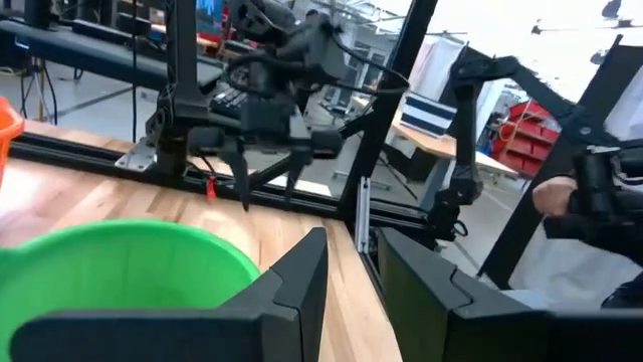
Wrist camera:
In this image, the orange basket at (14, 126) sits on the gripper's left.
In this image, the green basket at (128, 262) sits on the gripper's left.
The gripper's remaining advance to be level with the green basket at (128, 262) is 0.13 metres.
